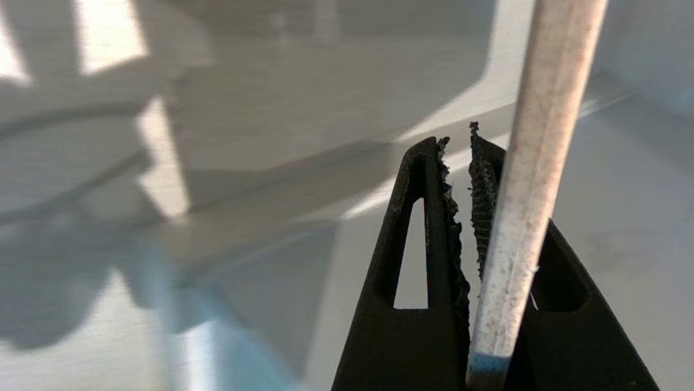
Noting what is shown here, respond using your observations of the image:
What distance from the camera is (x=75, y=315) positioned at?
1.027 ft

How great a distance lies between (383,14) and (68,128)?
0.660 feet

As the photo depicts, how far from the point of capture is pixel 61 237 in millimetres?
283

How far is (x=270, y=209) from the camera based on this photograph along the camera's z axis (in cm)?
34.5

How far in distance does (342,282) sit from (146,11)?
18.3 cm

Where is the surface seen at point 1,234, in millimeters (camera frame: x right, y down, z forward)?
(-163, 18, 263)

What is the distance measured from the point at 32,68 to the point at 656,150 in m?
0.552

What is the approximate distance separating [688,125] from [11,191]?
2.199 feet

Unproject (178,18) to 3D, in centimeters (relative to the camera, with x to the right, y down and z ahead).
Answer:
(-8.4, -8.9, 26.2)

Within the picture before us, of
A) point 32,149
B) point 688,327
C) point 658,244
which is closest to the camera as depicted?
point 32,149

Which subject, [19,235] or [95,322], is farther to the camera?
[95,322]

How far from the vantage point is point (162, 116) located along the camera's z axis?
28.4 centimetres

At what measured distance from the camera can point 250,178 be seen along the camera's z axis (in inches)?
13.57

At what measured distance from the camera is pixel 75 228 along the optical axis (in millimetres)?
285

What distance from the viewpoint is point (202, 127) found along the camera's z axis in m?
0.302

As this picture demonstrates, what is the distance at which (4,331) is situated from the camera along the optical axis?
289 millimetres

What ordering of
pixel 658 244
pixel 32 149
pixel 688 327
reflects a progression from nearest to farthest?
pixel 32 149 → pixel 688 327 → pixel 658 244

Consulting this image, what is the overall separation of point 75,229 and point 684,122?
648 mm

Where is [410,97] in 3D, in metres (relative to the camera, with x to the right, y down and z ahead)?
(0.051, -0.079, 0.404)

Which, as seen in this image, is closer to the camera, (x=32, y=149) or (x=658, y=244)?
(x=32, y=149)

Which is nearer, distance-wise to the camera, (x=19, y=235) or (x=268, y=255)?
(x=19, y=235)

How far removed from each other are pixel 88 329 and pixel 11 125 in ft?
0.454

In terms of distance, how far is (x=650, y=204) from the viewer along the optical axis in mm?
429
